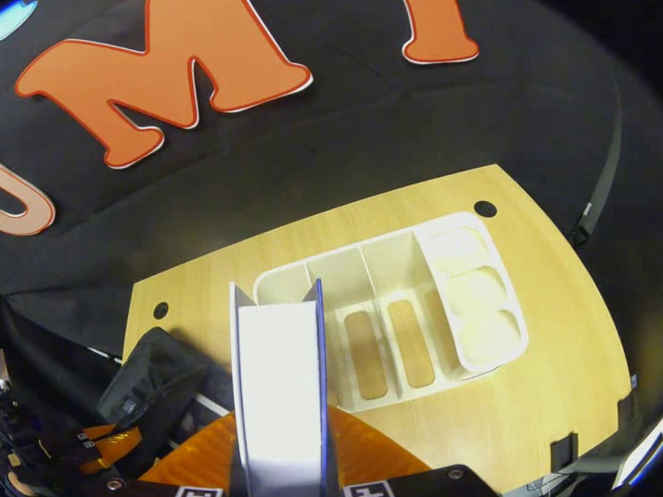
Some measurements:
Query: Would you say the now-empty white bookshelf near (421, 314) lies more than 10 inches from where the camera is? True or false?
Result: true
Query: Out of the spot at (312, 162) and the spot at (263, 466), which one is the farther away?
Result: the spot at (312, 162)
Query: Can you see whether the book near (279, 426) or the spot at (362, 268) is farther from the camera?
Result: the spot at (362, 268)
Query: Guess how far the spot at (167, 432) is from the lens. Answer in inches. A rough figure will do.
Result: 15 inches
Query: Pick the nearer of the spot at (48, 349) and the spot at (40, 155).
Result: the spot at (40, 155)
